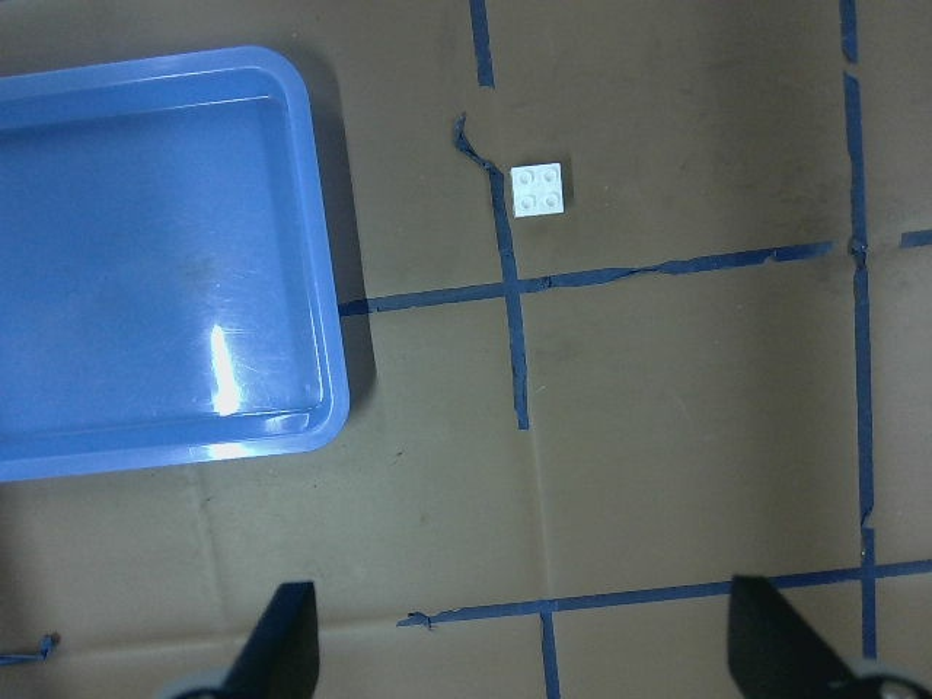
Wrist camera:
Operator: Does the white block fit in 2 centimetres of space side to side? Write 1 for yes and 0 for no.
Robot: 0
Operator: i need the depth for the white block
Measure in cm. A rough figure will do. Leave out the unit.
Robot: 44
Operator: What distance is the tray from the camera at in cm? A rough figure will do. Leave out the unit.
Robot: 48
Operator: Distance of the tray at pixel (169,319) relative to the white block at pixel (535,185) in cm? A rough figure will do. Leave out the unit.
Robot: 27
